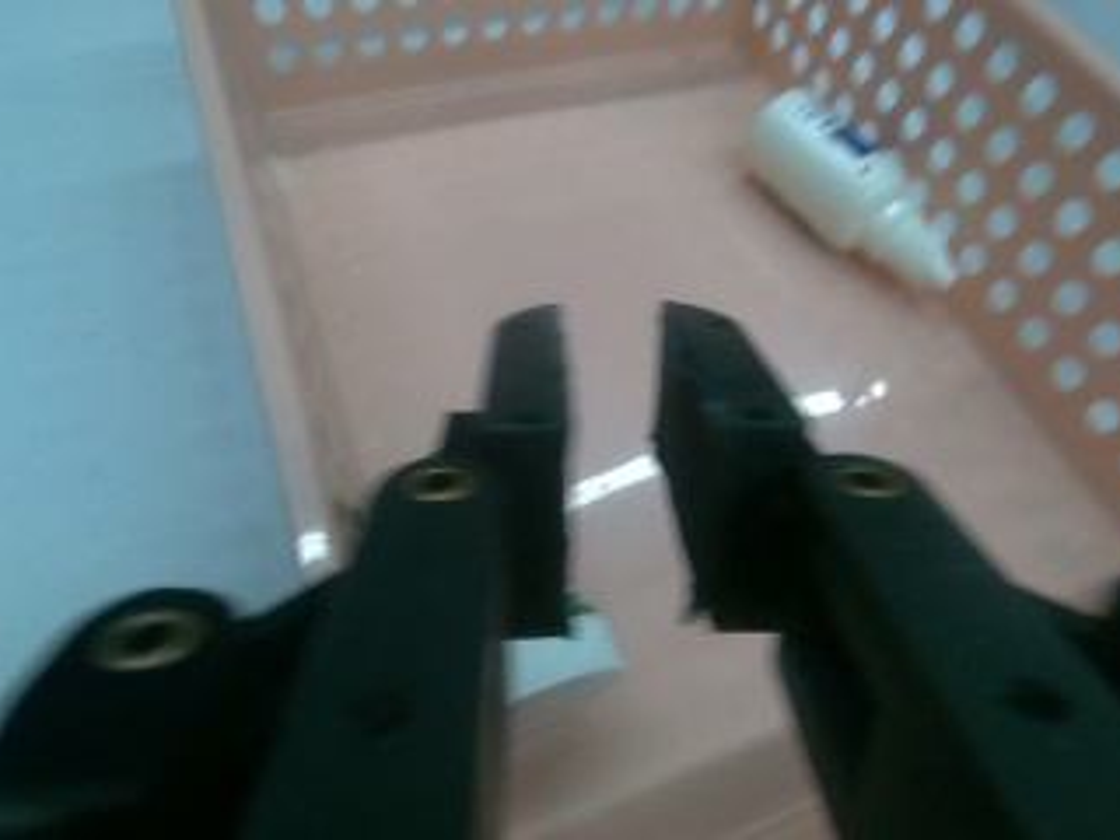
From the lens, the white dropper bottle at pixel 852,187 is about 23.8 cm away.
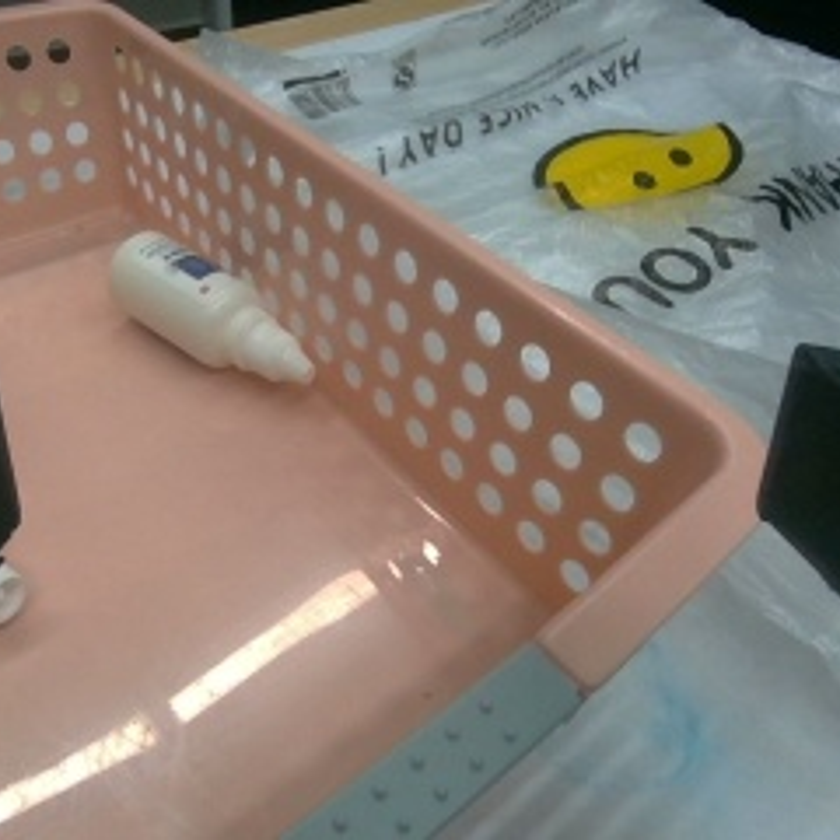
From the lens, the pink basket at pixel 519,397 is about 18.0 cm away.
